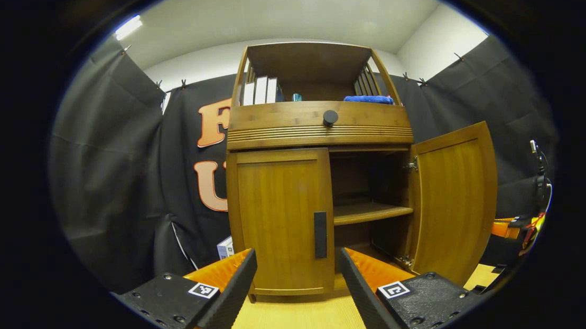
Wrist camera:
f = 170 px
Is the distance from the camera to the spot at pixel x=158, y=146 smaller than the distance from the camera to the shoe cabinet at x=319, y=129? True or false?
false
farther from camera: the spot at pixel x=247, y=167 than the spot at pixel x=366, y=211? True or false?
false
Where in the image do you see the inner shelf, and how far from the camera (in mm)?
x=372, y=212, 470 millimetres
